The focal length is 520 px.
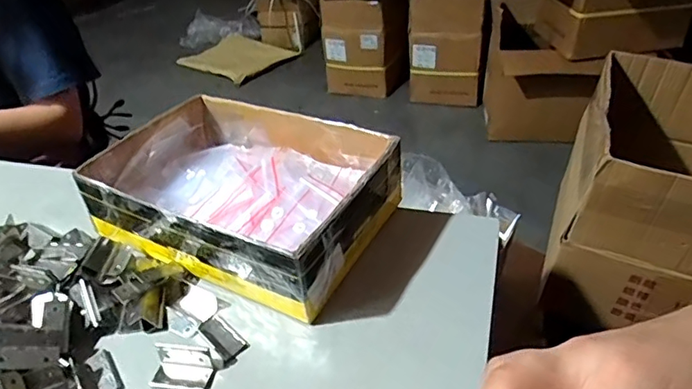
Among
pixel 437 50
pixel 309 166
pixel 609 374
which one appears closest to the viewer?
pixel 609 374

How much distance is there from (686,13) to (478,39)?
695 mm

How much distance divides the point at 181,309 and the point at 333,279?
0.129 meters

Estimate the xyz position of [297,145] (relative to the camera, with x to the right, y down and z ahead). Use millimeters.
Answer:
(-50, -52, 545)

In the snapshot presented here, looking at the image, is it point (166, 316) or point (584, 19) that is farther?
point (584, 19)

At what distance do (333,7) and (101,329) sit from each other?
1.939 meters

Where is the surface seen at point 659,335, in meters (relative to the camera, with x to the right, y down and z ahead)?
(0.147, 0.066, 0.245)

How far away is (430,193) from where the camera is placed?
909mm

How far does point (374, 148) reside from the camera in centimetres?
49.8

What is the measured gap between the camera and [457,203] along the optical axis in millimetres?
860

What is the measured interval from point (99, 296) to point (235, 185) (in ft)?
0.483

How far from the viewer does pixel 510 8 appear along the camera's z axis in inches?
81.28

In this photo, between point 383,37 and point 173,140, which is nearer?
point 173,140

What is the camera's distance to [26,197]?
1.867 feet

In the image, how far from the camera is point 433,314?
0.410 metres

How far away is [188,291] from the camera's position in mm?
440

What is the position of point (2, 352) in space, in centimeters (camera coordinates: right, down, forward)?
(-23.2, 10.7, 35.3)

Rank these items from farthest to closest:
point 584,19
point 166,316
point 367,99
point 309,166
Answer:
point 367,99 > point 584,19 > point 309,166 > point 166,316

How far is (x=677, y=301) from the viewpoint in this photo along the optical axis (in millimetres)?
601

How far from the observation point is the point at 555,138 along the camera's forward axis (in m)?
1.991

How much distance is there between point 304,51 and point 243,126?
2344 millimetres

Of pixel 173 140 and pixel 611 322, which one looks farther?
pixel 611 322

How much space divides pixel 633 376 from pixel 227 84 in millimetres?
2431
